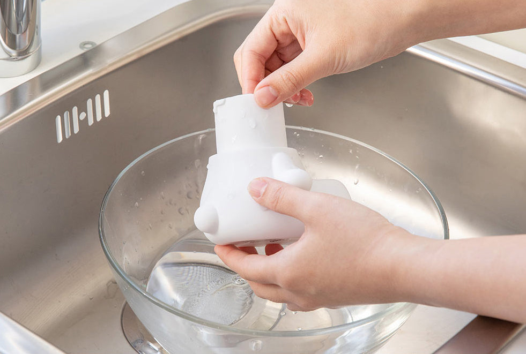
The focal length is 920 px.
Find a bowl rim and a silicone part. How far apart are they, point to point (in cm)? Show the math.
Bowl rim: pixel (254, 331), depth ≈ 65.7 cm
Silicone part: pixel (246, 164), depth ≈ 70.7 cm
Gap across the image ≈ 12.1 cm
Depth gap = 70.7 - 65.7 = 5.0 cm
Total distance = sqrt(gap across the image^2 + depth gap^2) = sqrt(12.1^2 + 5.0^2) = 13.1 cm
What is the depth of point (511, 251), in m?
0.637
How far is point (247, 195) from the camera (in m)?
0.695
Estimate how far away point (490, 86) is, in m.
0.999
